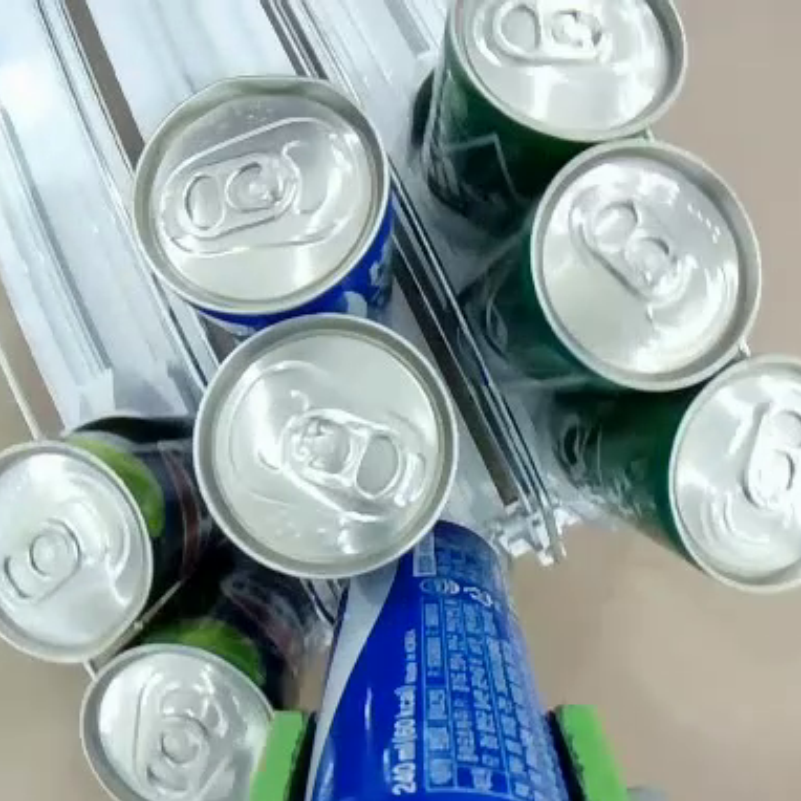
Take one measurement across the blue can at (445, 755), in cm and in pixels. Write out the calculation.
True span ≈ 4.2 cm
Edge pixels: (315, 746), (557, 764)
Apparent span = √((557 - 315)² + (764 - 746)²) = 243 px
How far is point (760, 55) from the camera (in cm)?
27.3
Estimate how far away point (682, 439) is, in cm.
15.2
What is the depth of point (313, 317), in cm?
14.1
